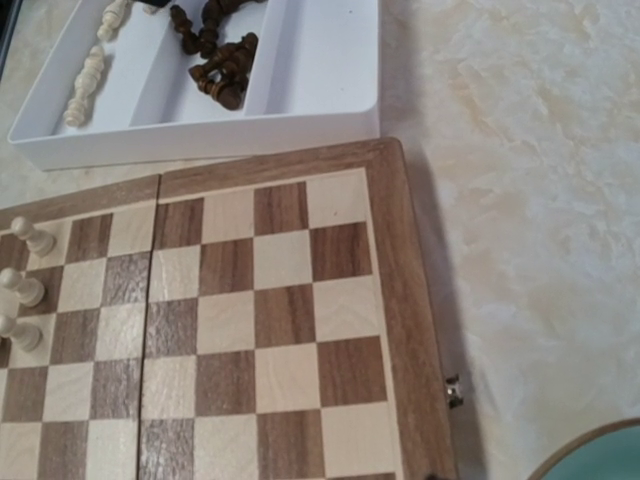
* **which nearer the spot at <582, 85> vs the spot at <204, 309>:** spot at <204, 309>
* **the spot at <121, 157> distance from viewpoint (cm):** 33.7
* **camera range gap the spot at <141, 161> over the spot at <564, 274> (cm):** 8.7
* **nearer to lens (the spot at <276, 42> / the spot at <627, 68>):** spot at <627, 68>
